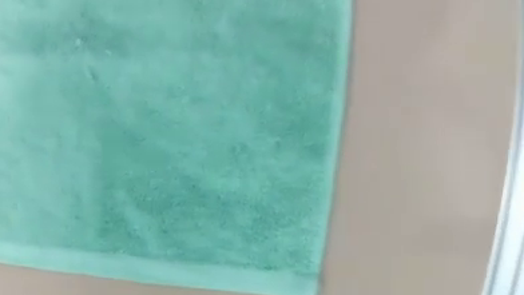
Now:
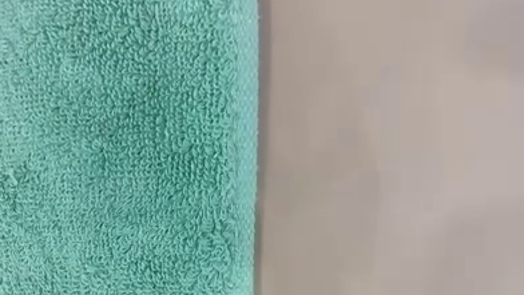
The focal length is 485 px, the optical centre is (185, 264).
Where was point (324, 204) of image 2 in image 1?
[361, 172]
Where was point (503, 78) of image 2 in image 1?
[444, 126]
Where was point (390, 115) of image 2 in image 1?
[391, 139]
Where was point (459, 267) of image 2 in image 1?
[420, 208]
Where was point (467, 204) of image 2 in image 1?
[424, 179]
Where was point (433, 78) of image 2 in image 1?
[411, 125]
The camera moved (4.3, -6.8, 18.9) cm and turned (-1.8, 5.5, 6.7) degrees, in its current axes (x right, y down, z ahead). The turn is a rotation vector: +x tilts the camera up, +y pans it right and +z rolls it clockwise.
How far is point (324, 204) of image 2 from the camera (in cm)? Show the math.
Match in image 1: (361, 172)
Lens distortion: too large to triangulate
Depth by eye ≈ 13.0 cm
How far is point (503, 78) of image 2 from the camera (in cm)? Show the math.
Match in image 1: (444, 126)
Lens distortion: too large to triangulate
Depth by eye ≈ 11.4 cm
